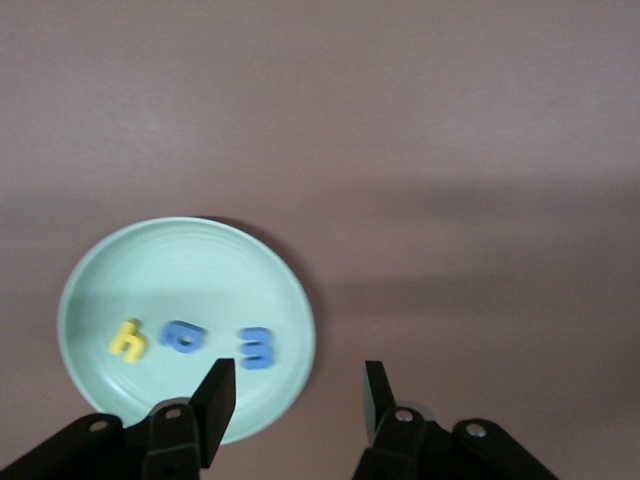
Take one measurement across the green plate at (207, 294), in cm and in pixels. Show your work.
Actual size: about 20.0 cm
Edge pixels: (60, 302), (314, 349)
Size in the image = sqrt((314 - 60)^2 + (349 - 302)^2) = 258 px
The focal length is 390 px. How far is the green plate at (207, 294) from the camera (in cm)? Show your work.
Distance from the camera = focal length * actual size / size in the image = 390 * 20.0 / 258 = 30.2 cm
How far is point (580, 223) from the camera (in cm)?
33.4
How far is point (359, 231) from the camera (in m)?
0.324
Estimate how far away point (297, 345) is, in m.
0.329
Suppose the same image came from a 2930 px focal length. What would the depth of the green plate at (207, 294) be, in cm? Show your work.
Distance from the camera = focal length * actual size / size in the image = 2930 * 20.0 / 258 = 227.1 cm
